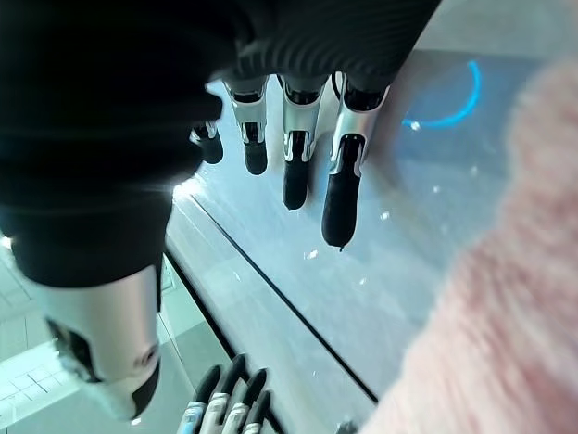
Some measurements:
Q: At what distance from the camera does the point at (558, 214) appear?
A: 8.4 cm
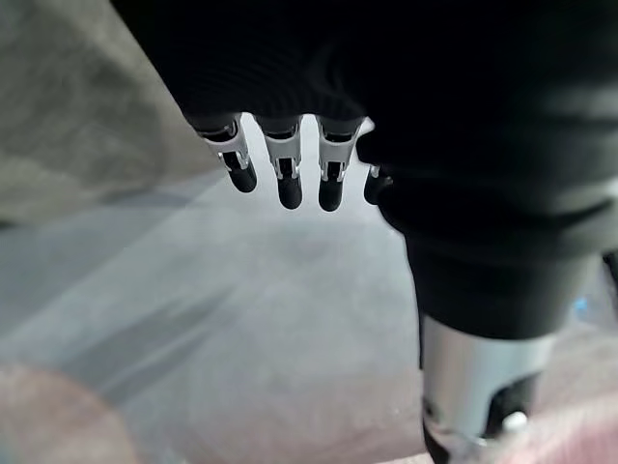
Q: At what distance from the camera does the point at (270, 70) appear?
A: 6.7 cm
